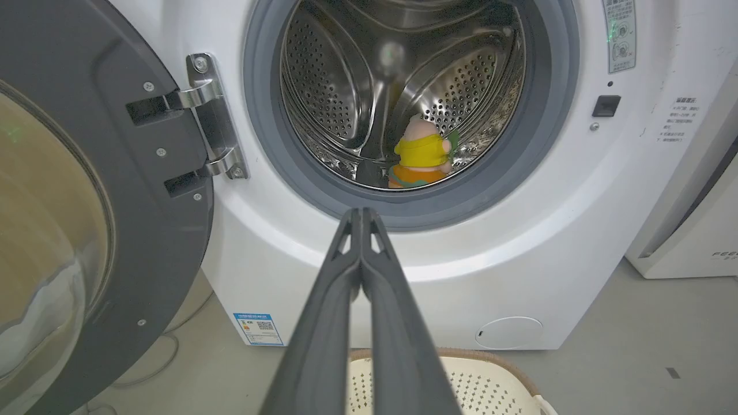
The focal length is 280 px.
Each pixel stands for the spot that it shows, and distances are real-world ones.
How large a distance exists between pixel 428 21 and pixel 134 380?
37.55 inches

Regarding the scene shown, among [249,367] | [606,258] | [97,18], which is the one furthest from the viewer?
[249,367]

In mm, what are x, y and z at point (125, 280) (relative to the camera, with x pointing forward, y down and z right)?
(276, 80, -239)

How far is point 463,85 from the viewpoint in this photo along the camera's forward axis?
2.136ft

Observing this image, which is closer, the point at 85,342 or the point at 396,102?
the point at 85,342

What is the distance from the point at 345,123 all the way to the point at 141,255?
0.532 meters

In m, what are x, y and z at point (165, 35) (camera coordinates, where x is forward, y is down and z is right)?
(0.253, -0.154, -0.184)

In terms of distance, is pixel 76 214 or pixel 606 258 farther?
pixel 606 258

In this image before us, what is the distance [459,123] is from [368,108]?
23.0 centimetres

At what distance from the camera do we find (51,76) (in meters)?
0.189

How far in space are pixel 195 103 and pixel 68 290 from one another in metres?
0.183

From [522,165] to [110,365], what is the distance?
51.2cm

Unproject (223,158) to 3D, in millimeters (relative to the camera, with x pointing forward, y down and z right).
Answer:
(314, -47, -157)

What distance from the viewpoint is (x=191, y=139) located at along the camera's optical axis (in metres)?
0.272

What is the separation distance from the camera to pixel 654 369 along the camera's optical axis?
49.3 cm

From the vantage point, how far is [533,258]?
377 mm

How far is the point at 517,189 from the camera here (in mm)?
345

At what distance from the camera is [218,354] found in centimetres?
58.3

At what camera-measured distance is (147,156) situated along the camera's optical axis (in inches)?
9.87

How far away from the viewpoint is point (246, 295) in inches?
18.26

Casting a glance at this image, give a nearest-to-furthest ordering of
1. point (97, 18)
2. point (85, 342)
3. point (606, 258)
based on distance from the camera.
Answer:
point (97, 18) < point (85, 342) < point (606, 258)

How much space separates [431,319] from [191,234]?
0.383 metres

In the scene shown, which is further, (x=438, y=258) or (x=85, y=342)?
(x=438, y=258)
